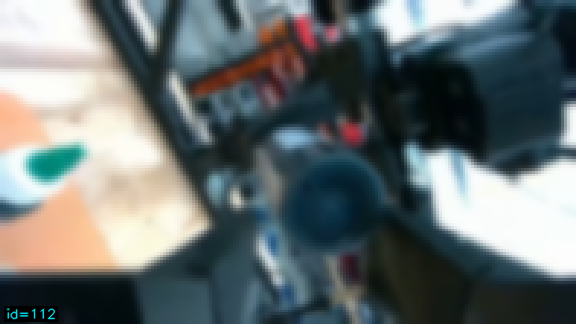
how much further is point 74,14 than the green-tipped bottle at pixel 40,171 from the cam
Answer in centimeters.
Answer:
Approximately 23.2 cm
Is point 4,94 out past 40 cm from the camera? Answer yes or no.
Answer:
No
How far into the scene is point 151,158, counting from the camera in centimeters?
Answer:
Approximately 40.5 cm
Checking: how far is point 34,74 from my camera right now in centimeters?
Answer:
Approximately 27.5 cm
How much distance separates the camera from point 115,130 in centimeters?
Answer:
Approximately 35.6 cm
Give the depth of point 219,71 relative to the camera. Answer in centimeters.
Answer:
Approximately 247.1 cm
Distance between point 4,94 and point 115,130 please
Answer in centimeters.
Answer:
Approximately 19.2 cm
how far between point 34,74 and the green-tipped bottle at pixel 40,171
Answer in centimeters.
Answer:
Approximately 21.0 cm
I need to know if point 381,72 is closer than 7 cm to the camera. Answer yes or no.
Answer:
No
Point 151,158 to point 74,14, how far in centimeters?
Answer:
Approximately 20.4 cm
